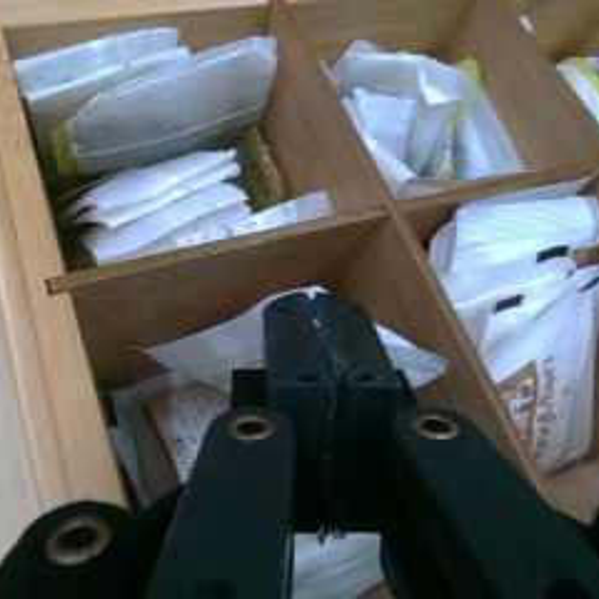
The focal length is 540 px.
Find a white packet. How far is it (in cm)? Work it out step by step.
Location: (133, 128)
Opposite edges: (72, 148), (272, 71)
Apparent size = sqrt((272 - 72)^2 + (148 - 71)^2) = 214 px
Actual size ≈ 5.6 cm
Distance from the camera = focal length * actual size / apparent size = 540 * 5.6 / 214 = 14.1 cm
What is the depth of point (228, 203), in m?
0.137
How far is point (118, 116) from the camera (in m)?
0.133
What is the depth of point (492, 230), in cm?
13.0
